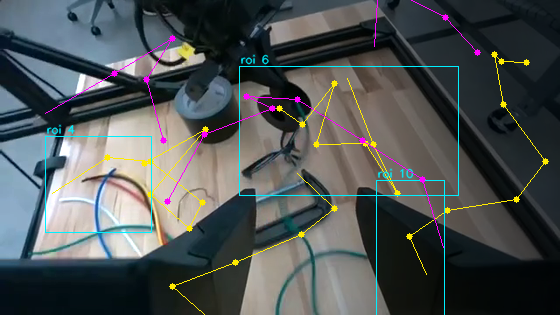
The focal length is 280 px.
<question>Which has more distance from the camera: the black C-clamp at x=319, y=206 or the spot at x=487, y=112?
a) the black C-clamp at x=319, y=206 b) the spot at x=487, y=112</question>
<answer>b</answer>
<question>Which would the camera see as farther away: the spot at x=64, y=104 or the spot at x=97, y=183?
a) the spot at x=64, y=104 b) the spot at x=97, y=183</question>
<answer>a</answer>
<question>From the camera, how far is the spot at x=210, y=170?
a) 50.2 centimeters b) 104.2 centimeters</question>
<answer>a</answer>
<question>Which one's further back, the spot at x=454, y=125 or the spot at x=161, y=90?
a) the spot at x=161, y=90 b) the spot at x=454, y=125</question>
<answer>a</answer>
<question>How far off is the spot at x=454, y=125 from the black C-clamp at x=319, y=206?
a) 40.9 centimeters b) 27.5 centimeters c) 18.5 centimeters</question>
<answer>b</answer>
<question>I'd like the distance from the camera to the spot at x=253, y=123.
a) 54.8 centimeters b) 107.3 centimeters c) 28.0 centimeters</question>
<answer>a</answer>
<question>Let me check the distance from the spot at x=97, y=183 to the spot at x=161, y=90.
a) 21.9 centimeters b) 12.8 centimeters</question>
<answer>a</answer>
